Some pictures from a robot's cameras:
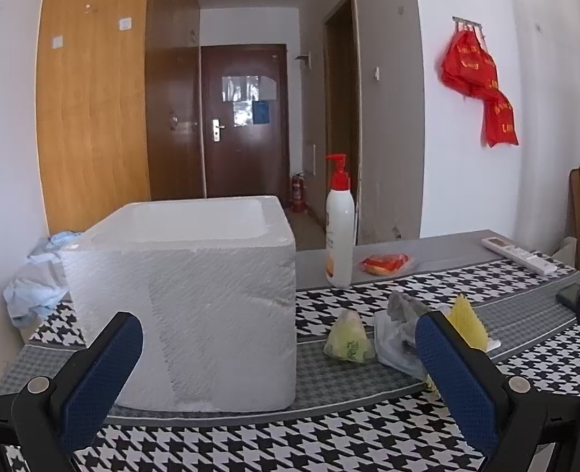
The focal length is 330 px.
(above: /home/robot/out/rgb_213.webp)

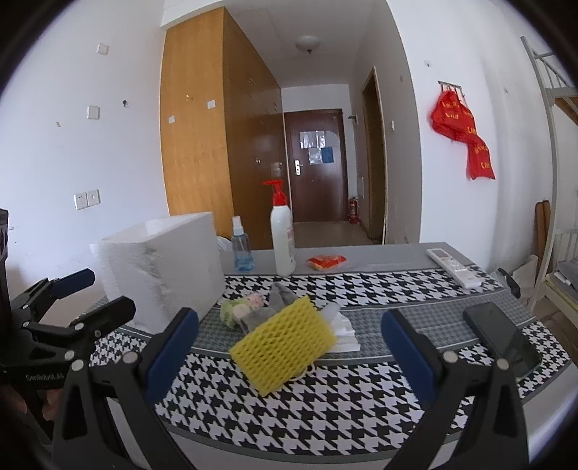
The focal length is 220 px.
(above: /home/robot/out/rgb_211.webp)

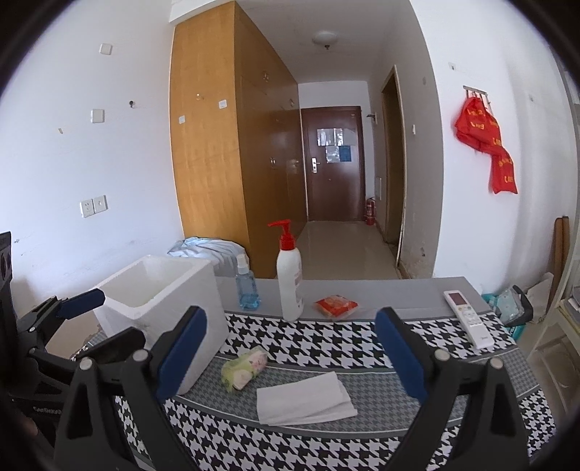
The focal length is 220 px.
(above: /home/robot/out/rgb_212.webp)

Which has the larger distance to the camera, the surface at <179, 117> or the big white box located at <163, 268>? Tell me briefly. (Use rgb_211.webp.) It's the surface at <179, 117>.
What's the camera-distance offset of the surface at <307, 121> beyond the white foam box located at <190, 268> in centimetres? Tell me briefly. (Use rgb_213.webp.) My estimate is 335.4 cm.
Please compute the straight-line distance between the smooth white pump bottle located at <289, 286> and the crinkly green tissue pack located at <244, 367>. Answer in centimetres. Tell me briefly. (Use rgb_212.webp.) Roughly 16.9 cm.
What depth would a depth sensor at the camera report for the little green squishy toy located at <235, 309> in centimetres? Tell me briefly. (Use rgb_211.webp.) 30.4 cm, roughly.
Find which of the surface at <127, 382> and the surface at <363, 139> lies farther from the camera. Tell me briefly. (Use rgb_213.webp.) Looks like the surface at <363, 139>.
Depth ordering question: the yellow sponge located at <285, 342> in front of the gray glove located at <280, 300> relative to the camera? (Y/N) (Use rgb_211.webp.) Y.
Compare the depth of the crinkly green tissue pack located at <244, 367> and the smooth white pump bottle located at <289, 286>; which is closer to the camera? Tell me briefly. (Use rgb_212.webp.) The crinkly green tissue pack, by the look of it.
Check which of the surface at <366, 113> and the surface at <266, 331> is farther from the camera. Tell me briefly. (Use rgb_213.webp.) The surface at <366, 113> is further.
